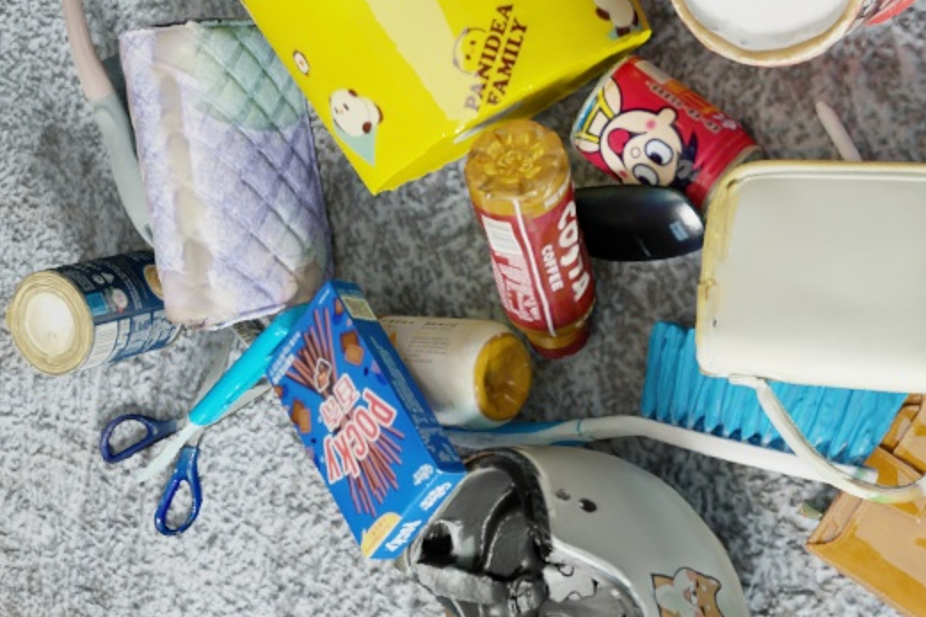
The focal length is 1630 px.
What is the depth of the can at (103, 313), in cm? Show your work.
Edges: (8, 330), (162, 292)
Actual span across the line of sight: about 11.1 cm
Apparent span = sqrt((162 - 8)^2 + (330 - 292)^2) = 159 px
Depth = focal length * actual span / apparent span = 1630 * 11.1 / 159 = 113.8 cm
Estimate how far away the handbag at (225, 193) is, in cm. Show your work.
Edges: (205, 21), (253, 319)
Actual span across the line of sight: about 19.6 cm
Apparent span = sqrt((253 - 205)^2 + (319 - 21)^2) = 302 px
Depth = focal length * actual span / apparent span = 1630 * 19.6 / 302 = 105.8 cm
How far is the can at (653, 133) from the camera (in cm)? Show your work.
Edges: (611, 69), (750, 159)
Actual span across the line of sight: about 9.6 cm
Apparent span = sqrt((750 - 611)^2 + (159 - 69)^2) = 166 px
Depth = focal length * actual span / apparent span = 1630 * 9.6 / 166 = 94.3 cm
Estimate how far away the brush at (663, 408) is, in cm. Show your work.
Edges: (448, 434), (875, 470)
Actual span across the line of sight: about 25.9 cm
Apparent span = sqrt((875 - 448)^2 + (470 - 434)^2) = 429 px
Depth = focal length * actual span / apparent span = 1630 * 25.9 / 429 = 98.4 cm
